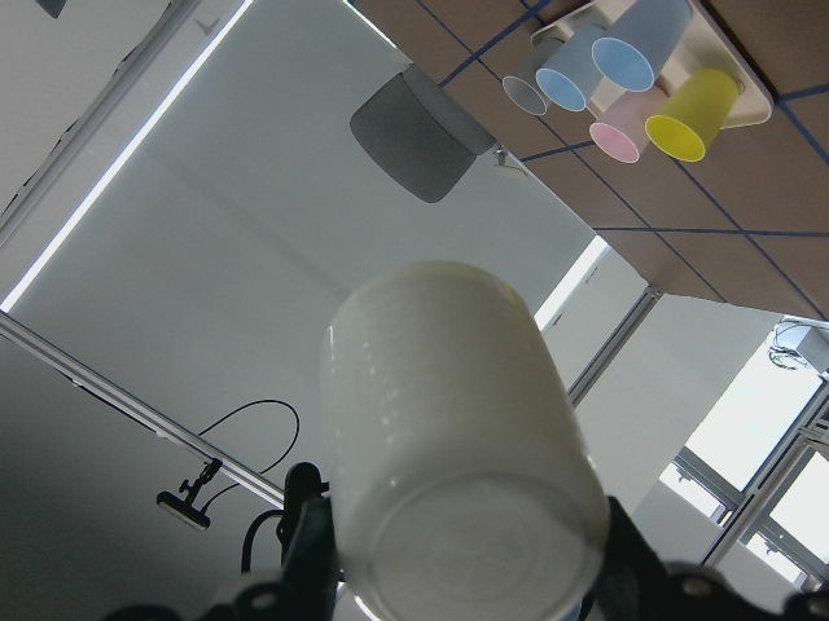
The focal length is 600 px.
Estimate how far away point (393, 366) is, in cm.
14.1
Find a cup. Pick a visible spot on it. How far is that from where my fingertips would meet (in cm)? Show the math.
Where the fingertips would meet: at (461, 527), depth: about 16.0 cm
Cup: at (683, 128), depth: about 71.2 cm
Forward = object depth - fingertip depth = 71.2 - 16.0 = 55.2 cm
Right of the fingertips: about 30.3 cm
Down from the fingertips: about -27.3 cm
Distance = sqrt(forward^2 + right^2 + down^2) = sqrt(55.2^2 + 30.3^2 + (-27.3)^2) = 68.6 cm
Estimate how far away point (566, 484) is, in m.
0.12
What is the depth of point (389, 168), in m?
2.08
